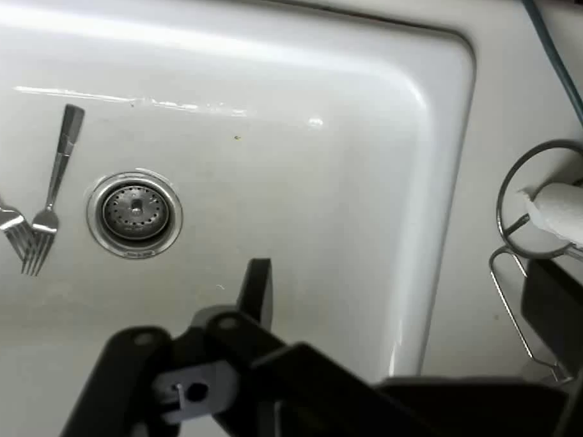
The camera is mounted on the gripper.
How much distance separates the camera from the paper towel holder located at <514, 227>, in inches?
~18.9 in
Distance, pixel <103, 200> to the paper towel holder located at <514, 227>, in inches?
~19.0 in
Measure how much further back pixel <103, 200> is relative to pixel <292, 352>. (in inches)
~19.7 in
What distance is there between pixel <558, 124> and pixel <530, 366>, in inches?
~10.8 in
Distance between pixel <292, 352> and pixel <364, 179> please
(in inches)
~18.7 in
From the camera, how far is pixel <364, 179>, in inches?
~21.9 in
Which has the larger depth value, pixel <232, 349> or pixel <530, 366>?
pixel <530, 366>
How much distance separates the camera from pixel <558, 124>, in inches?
~17.9 in
